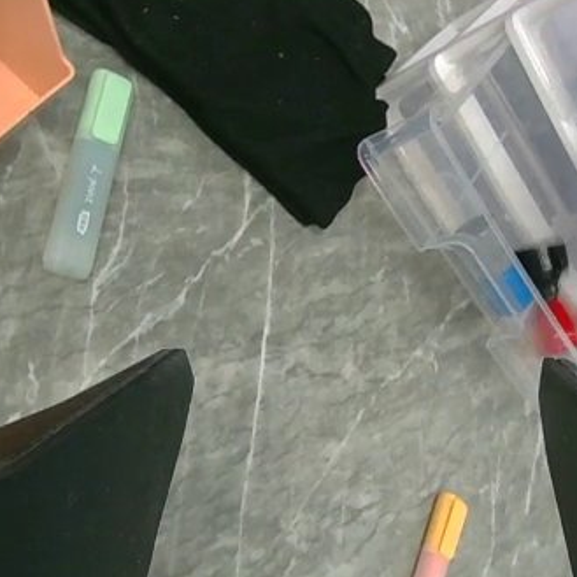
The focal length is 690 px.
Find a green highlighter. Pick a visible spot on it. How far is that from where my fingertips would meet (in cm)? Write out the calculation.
Where the fingertips would meet: pixel (363, 370), depth ≈ 14.9 cm
Green highlighter: pixel (95, 156), depth ≈ 35.7 cm
Forward = object depth - fingertip depth = 35.7 - 14.9 = 20.8 cm
Right of the fingertips ≈ -14.8 cm
Down from the fingertips ≈ -8.7 cm
Total distance = √(forward² + right² + down²) = √(20.8² + (-14.8)² + (-8.7)²) = 27.0 cm
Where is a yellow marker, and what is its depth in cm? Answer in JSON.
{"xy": [449, 512], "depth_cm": 48.8}
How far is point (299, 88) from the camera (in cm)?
44.5
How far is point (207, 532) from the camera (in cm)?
37.5
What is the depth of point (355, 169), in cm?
47.9
